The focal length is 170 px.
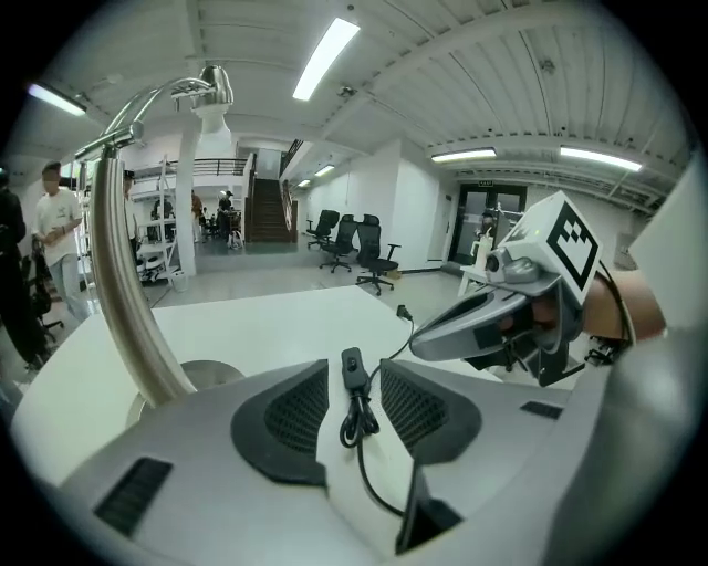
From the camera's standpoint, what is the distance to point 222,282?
2.253 metres

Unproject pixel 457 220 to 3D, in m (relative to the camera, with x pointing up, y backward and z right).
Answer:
(1.740, -4.221, 2.937)

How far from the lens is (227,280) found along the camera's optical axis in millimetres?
2339

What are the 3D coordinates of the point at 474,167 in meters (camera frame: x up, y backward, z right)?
(2.638, -2.943, 2.753)

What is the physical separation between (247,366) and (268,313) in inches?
5.81

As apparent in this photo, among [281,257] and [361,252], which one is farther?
[281,257]

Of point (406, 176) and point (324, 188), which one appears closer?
point (406, 176)

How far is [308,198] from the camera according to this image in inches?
239.71

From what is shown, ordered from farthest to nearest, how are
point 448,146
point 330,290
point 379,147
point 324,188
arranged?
point 324,188, point 379,147, point 448,146, point 330,290

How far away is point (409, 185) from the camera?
3.033 m

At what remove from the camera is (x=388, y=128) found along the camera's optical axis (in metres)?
2.368

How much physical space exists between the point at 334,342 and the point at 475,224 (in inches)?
200.98

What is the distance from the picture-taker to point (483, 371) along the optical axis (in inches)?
8.73

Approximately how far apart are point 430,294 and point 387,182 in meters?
2.336

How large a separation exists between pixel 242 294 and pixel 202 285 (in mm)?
817

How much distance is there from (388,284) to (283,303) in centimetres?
247.0

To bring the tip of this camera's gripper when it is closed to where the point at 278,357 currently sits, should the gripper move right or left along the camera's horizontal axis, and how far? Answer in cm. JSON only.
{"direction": "left", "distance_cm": 12.6}

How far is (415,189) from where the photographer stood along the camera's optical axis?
10.310 ft

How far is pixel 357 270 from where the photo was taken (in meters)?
3.528

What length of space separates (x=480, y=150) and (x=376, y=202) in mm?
2177

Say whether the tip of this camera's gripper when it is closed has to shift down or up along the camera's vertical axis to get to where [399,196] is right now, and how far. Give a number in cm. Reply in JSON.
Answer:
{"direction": "up", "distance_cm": 171.7}

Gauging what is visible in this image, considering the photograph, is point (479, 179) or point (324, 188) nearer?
point (479, 179)

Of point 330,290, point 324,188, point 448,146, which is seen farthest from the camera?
point 324,188

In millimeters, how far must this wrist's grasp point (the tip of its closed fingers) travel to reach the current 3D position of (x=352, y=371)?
92

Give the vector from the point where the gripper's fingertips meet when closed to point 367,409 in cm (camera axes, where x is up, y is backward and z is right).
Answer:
(-8.1, -3.8, 0.5)

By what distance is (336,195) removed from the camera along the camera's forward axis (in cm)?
459.3

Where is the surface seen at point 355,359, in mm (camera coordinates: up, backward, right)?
(-100, -199, 0)
